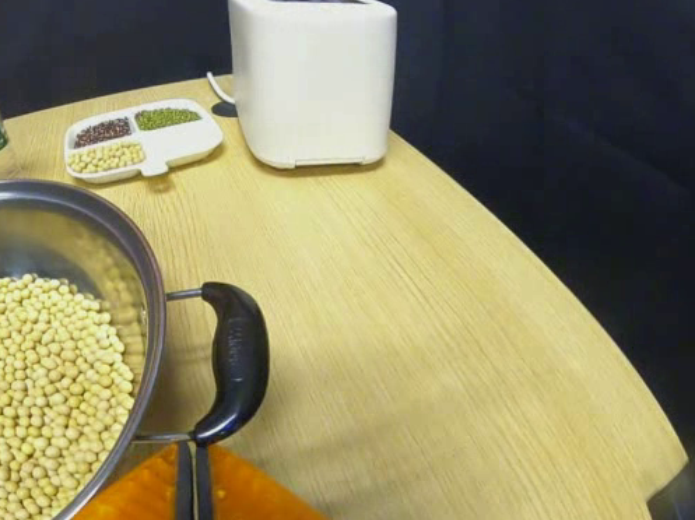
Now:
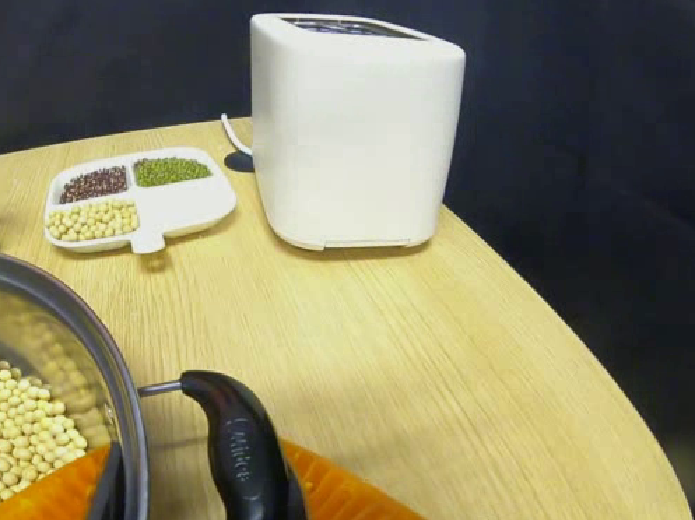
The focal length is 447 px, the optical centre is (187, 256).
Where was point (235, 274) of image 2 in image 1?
[226, 191]
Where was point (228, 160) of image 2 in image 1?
[215, 108]
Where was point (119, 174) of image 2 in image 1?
[123, 123]
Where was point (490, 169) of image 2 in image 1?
[453, 110]
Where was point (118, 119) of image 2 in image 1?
[117, 81]
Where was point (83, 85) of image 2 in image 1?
[82, 55]
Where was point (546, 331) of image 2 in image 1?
[484, 227]
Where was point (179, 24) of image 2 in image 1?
out of view
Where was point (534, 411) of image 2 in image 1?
[475, 281]
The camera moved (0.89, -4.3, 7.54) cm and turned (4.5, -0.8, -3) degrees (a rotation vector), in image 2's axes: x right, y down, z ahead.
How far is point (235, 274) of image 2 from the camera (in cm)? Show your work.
Same point in image 1: (226, 191)
Lens distortion: too large to triangulate
Depth by eye ≈ 29.2 cm
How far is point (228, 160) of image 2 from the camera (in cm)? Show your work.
Same point in image 1: (215, 108)
Lens distortion: too large to triangulate
Depth by eye ≈ 44.5 cm
